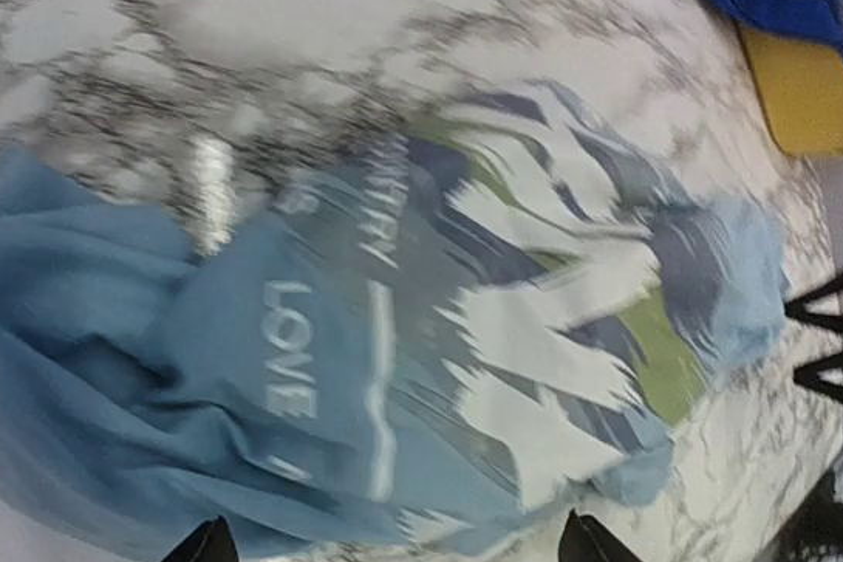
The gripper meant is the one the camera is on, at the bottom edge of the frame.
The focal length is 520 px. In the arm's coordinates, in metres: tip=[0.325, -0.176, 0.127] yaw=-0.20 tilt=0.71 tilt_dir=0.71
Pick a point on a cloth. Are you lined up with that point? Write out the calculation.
Cloth: pixel (474, 318)
Going straight down, the gripper lands at: (285, 463)
Error right in the picture ≈ 0.063 m
Error up in the picture ≈ 0.047 m
Picture right, in the arm's axes = (cos(yaw), sin(yaw)) = (cos(-0.20), sin(-0.20)) = (0.980, -0.199)
Picture up, in the arm's axes = (-sin(yaw), cos(yaw)) = (0.199, 0.980)
Move = error right × picture right + error up × picture up = 0.063 × (0.980, -0.199) + 0.047 × (0.199, 0.980) = (0.071, 0.034) m
New position = tip + move = (0.325, -0.176) + (0.071, 0.034) = (0.396, -0.142) m
Distance to move = √(0.071² + 0.034²) = 0.079 m
Lined up (within 0.02 m)? 0.079 ≥ 0.02, so no
